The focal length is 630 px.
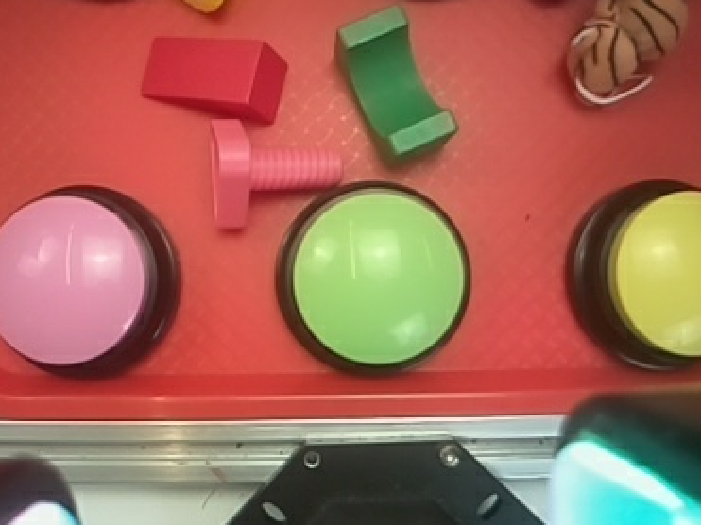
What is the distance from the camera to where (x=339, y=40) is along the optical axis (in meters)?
0.272

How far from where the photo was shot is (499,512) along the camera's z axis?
0.897 feet

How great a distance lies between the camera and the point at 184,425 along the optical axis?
0.285 meters

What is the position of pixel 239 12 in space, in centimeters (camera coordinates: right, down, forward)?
(-5.3, -11.9, 29.4)

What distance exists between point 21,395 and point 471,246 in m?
0.220

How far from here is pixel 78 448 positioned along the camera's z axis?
28.4cm

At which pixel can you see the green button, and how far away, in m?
[373,274], 0.258 m

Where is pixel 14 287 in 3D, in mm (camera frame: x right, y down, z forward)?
(-142, 11, 254)

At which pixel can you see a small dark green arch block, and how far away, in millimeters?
(397, 84), 285 millimeters

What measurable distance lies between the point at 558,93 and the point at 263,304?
172mm

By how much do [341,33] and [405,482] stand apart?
0.197 m

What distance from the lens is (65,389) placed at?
0.282 m

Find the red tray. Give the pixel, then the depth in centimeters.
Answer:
(509, 206), 29.5 centimeters

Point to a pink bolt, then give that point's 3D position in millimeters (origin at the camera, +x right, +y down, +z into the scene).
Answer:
(261, 170), at (-38, -40, 269)

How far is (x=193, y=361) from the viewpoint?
0.939 feet

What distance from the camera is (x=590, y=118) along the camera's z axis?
0.300m

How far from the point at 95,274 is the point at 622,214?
230 mm

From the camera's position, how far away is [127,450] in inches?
11.20
